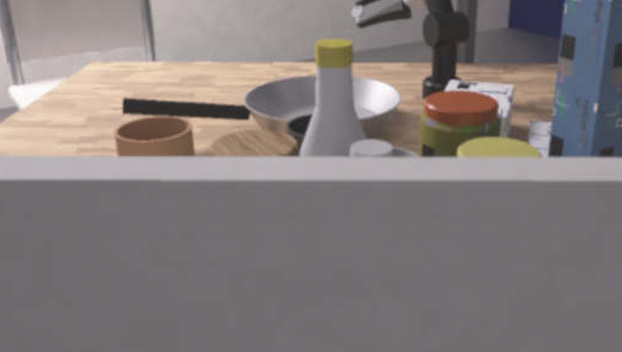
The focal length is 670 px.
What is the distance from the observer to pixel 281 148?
0.625 meters

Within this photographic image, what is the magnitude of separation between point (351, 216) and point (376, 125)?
74.0 centimetres

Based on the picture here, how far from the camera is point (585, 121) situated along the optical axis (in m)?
0.600

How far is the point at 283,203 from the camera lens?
22.6cm

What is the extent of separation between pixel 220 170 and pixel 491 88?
81.6 centimetres

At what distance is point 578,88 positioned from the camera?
0.599 m

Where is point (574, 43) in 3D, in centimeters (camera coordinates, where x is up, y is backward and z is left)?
(12.3, -59.3, -24.3)

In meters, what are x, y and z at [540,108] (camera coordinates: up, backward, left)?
(0.112, -1.081, -0.381)

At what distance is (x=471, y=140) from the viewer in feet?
2.134

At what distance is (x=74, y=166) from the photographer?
23.8 cm

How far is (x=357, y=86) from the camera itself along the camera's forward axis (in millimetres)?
1110

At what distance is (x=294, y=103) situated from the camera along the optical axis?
111.1 centimetres

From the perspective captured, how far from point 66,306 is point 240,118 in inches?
29.35

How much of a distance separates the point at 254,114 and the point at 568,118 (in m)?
0.481

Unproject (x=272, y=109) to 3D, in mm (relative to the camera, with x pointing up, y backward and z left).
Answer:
(106, -1082, 61)

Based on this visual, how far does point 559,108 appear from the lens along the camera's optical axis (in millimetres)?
628
